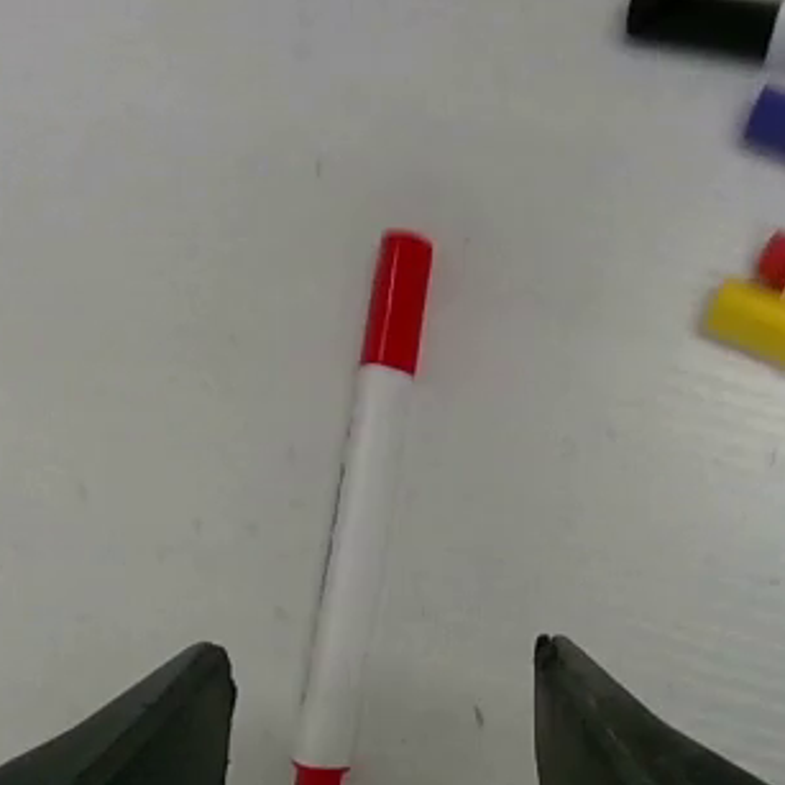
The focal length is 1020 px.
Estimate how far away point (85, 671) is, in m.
0.231
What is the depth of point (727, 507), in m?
0.207
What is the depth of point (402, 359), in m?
0.218
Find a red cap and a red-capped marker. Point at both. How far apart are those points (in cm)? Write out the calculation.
Red cap: pixel (407, 254), depth ≈ 21.7 cm
Red-capped marker: pixel (392, 343), depth ≈ 21.7 cm
Gap in the image plane ≈ 1.9 cm
Depth gap = 21.7 − 21.7 = 0.0 cm
Straight-line distance = √(gap in the image plane² + depth gap²) = √(1.9² + 0.0²) = 1.9 cm
